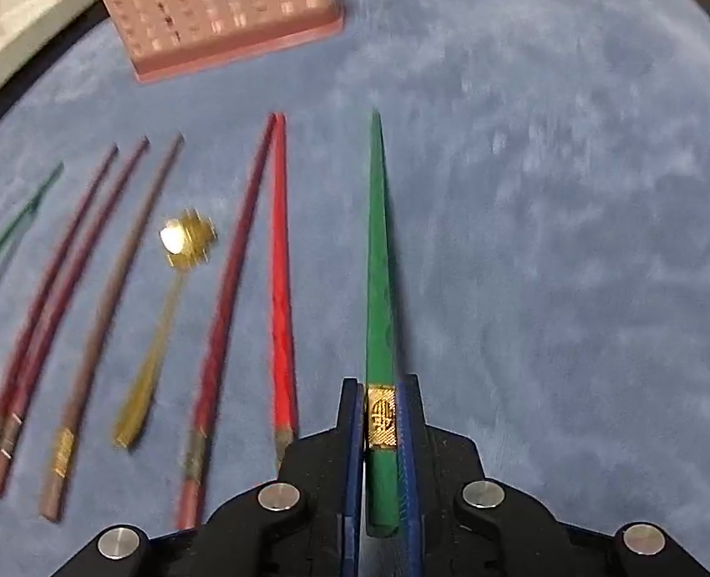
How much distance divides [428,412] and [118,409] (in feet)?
0.416

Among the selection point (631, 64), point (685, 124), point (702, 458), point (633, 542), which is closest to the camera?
point (633, 542)

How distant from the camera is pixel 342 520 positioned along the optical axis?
7.4 centimetres

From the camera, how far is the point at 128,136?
33.6cm

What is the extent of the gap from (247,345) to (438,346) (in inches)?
2.99

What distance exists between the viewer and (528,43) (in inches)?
12.05

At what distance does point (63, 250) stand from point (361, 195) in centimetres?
17.7

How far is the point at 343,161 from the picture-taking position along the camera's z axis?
0.862 ft

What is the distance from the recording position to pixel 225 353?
204 millimetres

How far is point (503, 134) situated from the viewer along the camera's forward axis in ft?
0.823

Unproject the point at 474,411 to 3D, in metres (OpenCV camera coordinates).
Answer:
(0.040, 0.042, 0.168)

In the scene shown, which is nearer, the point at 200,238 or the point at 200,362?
the point at 200,362

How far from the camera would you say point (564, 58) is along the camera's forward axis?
0.289 metres

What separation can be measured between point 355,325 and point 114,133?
26.6 centimetres

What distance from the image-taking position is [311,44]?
1.196 ft

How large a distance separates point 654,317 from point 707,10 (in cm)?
81.5

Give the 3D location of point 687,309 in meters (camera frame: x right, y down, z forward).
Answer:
(0.127, 0.009, 0.169)

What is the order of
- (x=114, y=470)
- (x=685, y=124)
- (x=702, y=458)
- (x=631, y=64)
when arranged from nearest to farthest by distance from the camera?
(x=702, y=458)
(x=114, y=470)
(x=685, y=124)
(x=631, y=64)

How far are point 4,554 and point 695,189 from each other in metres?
0.352

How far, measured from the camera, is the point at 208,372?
0.196 meters

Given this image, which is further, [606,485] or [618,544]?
[606,485]

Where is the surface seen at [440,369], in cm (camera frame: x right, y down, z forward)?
(3.0, 2.9, 18.0)

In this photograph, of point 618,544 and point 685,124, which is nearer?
point 618,544
